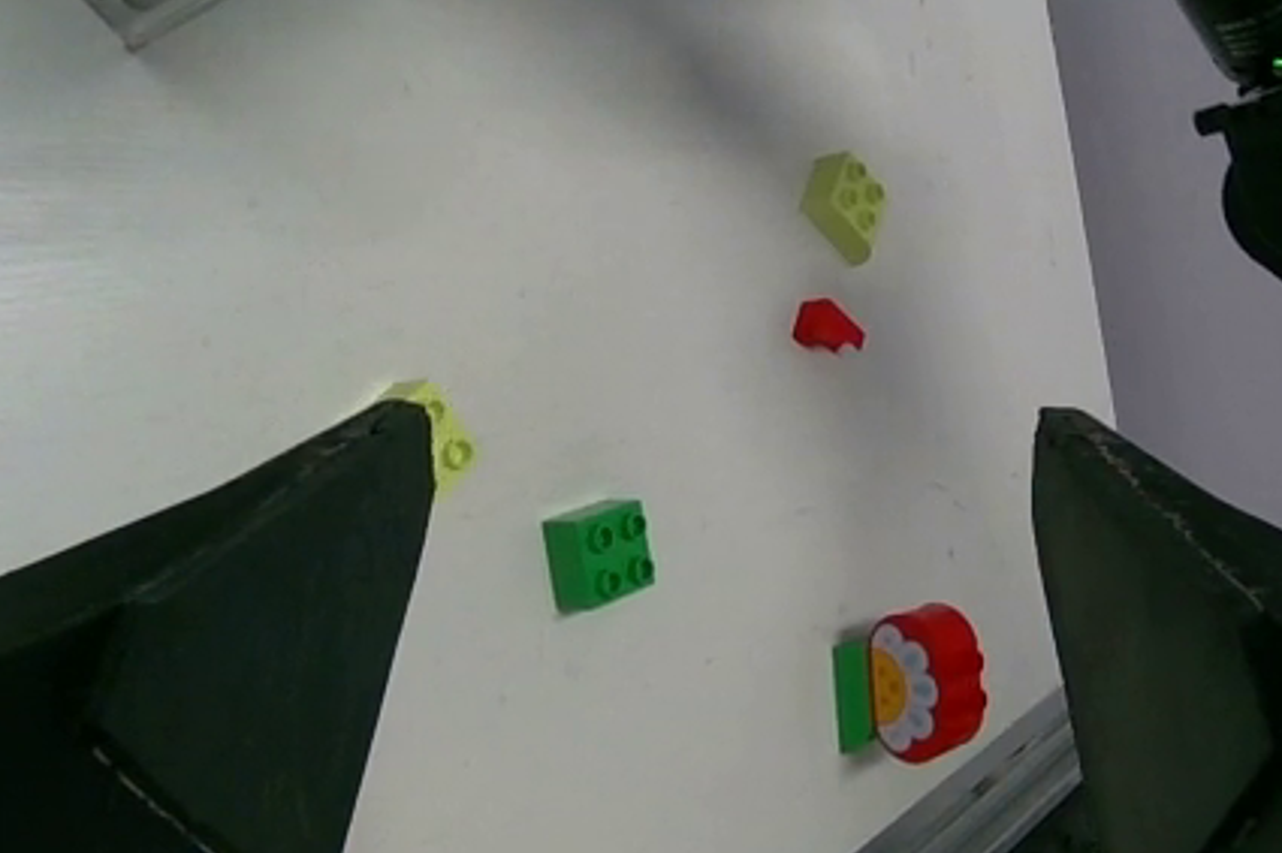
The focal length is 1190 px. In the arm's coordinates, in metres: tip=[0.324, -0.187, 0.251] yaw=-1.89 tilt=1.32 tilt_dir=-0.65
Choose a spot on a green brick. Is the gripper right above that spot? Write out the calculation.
Green brick: pixel (598, 544)
Spot straight below the gripper: (7, 523)
Gap right in the image ~ 0.176 m
Gap up in the image ~ 0.006 m
Image right, in the arm's axes = (cos(yaw), sin(yaw)) = (cos(-1.89), sin(-1.89)) = (-0.314, -0.949)
Image up, in the arm's axes = (-sin(yaw), cos(yaw)) = (0.949, -0.314)
Move = gap right * image right + gap up * image up = 0.176 * (-0.314, -0.949) + 0.006 * (0.949, -0.314) = (-0.050, -0.169) m
Goal = tip + move = (0.324, -0.187) + (-0.050, -0.169) = (0.274, -0.356) m
Distance to move = sqrt((-0.050)**2 + (-0.169)**2) = 0.176 m
Lined up (within 0.02 m)? 0.176 >= 0.02, so no
